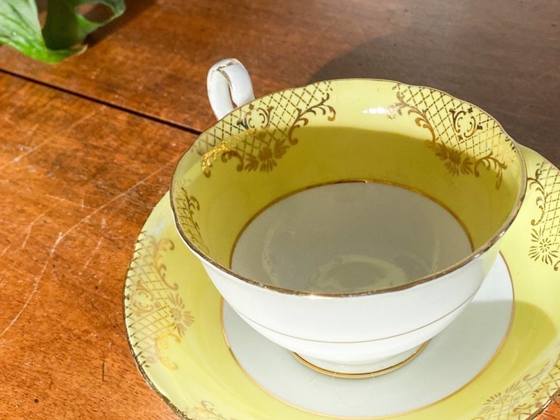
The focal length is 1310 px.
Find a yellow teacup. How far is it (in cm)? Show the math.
Pixel: (345, 212)
Edge pixels: (172, 195), (506, 227)
Span in the image = √((506 - 172)² + (227 - 195)²) = 336 px
True span ≈ 9.9 cm
Depth = focal length × true span / span in the image = 1310 × 9.9 / 336 = 38.6 cm
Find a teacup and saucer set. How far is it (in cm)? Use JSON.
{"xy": [362, 279], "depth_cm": 38.7}
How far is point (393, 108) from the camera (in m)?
0.393
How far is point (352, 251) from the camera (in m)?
0.393
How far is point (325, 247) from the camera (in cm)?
39.4
